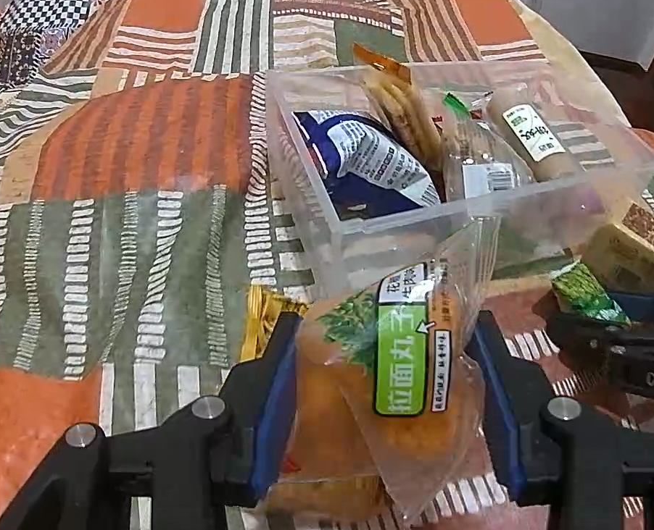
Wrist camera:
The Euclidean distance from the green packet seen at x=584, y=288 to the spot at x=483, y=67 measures 20.4 cm.
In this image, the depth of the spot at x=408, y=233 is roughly 20.5 cm.
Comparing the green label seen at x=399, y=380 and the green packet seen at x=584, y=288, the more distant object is the green packet.
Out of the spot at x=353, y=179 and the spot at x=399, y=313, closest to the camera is the spot at x=399, y=313.
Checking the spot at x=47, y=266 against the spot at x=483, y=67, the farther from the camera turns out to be the spot at x=483, y=67.
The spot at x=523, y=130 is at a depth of 29.5 cm.
